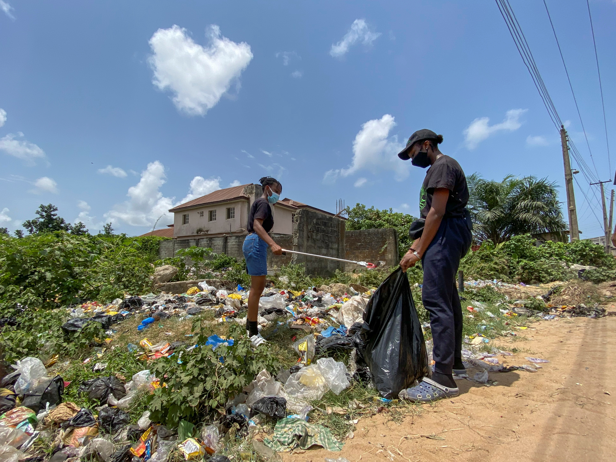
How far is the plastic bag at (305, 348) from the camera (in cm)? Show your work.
Edges: (296, 340), (308, 363)
Physical size ≈ 19.3 cm
Apparent size = √((308 - 296)² + (363 - 340)²) = 26 px
Focal length ≈ 310 px
Distance = focal length × physical size / apparent size = 310 × 19.3 / 26 = 230.1 cm
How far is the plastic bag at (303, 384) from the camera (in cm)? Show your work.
Edges: (283, 387), (328, 387)
Physical size ≈ 27.7 cm
Apparent size = 328 - 283 = 45 px
Distance = focal length × physical size / apparent size = 310 × 27.7 / 45 = 190.8 cm
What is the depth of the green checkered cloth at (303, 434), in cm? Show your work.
Edges: (264, 443), (343, 443)
Physical size ≈ 38.4 cm
Apparent size = 343 - 264 = 79 px
Distance = focal length × physical size / apparent size = 310 × 38.4 / 79 = 150.7 cm
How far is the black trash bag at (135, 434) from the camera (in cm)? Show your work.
Edges: (127, 430), (145, 430)
Physical size ≈ 9.7 cm
Apparent size = 145 - 127 = 18 px
Distance = focal length × physical size / apparent size = 310 × 9.7 / 18 = 167.1 cm
